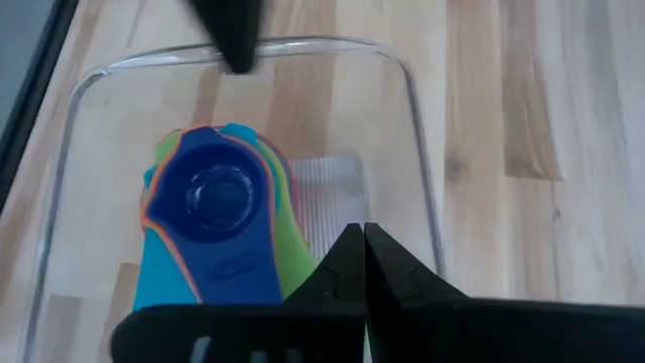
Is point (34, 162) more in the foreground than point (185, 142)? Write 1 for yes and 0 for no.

0

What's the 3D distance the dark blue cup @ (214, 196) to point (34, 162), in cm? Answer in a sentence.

The distance of the dark blue cup @ (214, 196) from point (34, 162) is about 19.2 centimeters.

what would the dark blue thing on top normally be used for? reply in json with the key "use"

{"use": "measuring out ingredients for cooking or baking"}

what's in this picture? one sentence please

a stack of colorful nested measuring cups sits in a clear plastic container on a wooden surface, with parts of a black gripper in view.

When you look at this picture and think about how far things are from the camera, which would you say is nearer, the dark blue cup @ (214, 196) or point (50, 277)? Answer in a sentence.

Between the dark blue cup @ (214, 196) and point (50, 277), the one that comes first in depth is the dark blue cup @ (214, 196).

